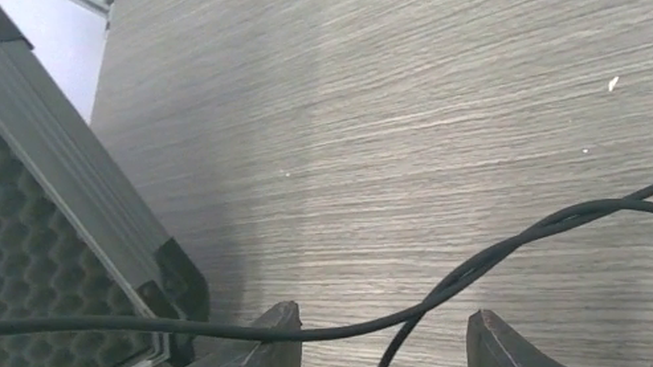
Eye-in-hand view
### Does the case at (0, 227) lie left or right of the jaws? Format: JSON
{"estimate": "left"}

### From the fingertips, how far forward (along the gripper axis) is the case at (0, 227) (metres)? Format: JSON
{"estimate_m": 0.131}

